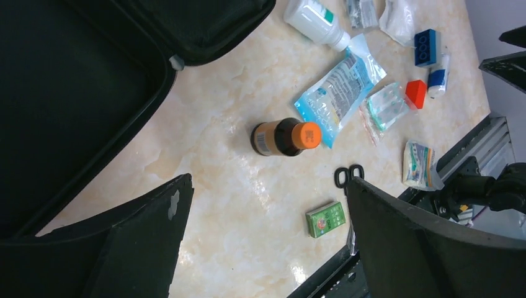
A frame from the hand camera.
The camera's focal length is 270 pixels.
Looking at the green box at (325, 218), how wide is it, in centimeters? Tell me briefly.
About 3.8 centimeters across.

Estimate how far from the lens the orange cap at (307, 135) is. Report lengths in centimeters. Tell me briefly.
I'd say 27.6 centimeters.

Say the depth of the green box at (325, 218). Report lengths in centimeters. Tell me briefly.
I'd estimate 39.0 centimeters.

